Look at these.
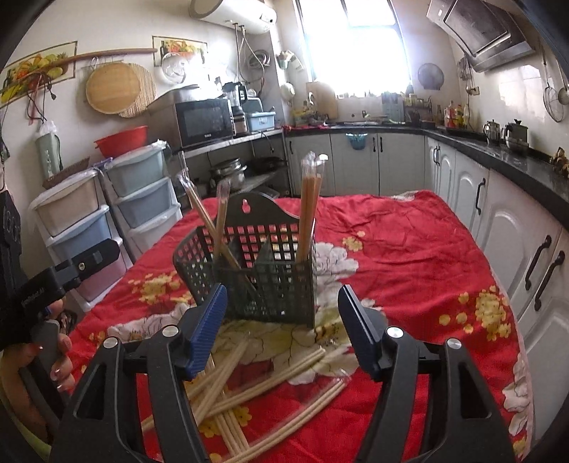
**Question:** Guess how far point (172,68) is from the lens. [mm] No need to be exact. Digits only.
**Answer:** 1050

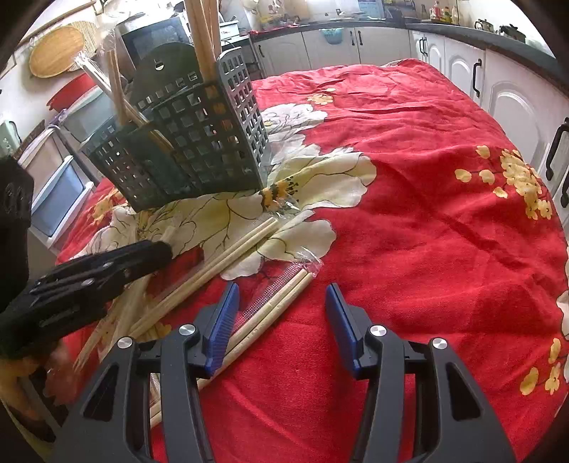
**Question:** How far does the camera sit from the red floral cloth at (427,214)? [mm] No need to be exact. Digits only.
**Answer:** 129

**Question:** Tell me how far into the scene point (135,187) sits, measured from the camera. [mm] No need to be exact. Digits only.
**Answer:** 193

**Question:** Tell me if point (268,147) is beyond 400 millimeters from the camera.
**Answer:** No

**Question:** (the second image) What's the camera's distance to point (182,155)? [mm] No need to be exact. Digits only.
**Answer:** 162

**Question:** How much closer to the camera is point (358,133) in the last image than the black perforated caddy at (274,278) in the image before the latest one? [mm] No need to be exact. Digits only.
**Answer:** 36

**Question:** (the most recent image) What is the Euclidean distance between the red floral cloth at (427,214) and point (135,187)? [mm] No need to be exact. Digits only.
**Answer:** 271

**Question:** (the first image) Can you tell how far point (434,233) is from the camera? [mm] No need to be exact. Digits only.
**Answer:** 365

